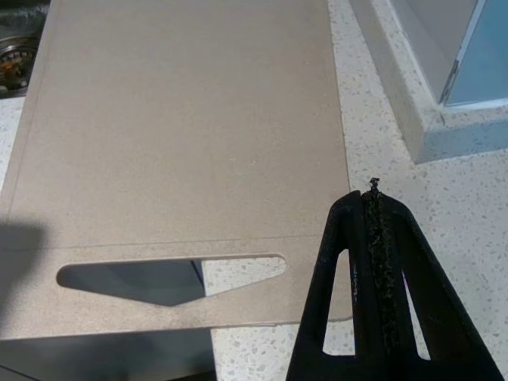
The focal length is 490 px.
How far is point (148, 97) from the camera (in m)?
0.399
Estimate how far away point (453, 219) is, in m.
0.367
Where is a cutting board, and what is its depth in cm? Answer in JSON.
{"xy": [177, 118], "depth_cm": 39.1}
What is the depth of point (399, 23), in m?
0.378
